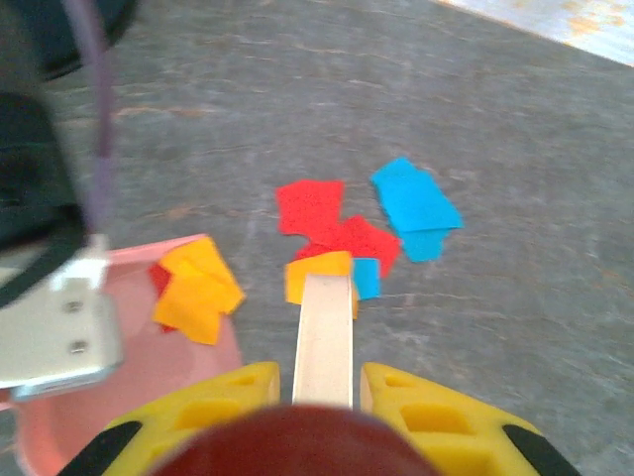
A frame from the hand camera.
Which is nearer to us in this shot, the spot at (x=592, y=354) or the spot at (x=98, y=294)?
the spot at (x=98, y=294)

Which of the spot at (x=461, y=177) and the spot at (x=519, y=368) is at the front, depth-wise?
the spot at (x=519, y=368)

Determine whether the spot at (x=397, y=115) is located at a distance greater than 0.2 m from the camera. Yes or no?
yes

Find the distance between the spot at (x=98, y=294) and the spot at (x=397, y=115). (Unit: metres)
~0.293 m

Distance of the spot at (x=389, y=270) from the lens, in metres?
~0.307 m

What's the camera depth reading for the spot at (x=254, y=335), in metres?
~0.279 m

